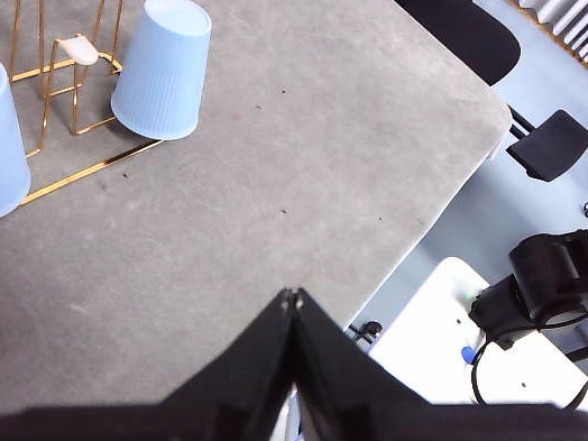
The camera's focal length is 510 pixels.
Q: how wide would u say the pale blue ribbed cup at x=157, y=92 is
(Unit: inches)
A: 2.7 in
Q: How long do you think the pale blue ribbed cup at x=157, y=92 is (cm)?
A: 12.6 cm
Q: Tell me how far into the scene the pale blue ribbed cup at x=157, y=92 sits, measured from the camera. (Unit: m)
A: 0.445 m
